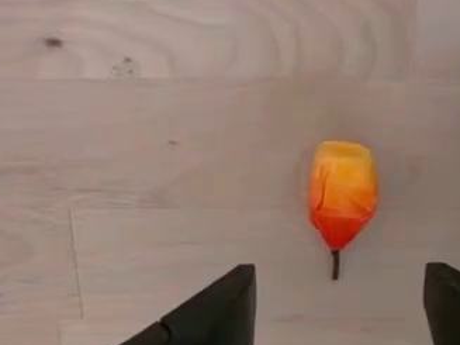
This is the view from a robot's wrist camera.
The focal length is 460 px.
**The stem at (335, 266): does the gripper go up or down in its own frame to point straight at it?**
down

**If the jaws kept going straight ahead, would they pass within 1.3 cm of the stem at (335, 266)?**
No

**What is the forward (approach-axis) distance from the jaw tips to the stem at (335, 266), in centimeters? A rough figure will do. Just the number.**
6

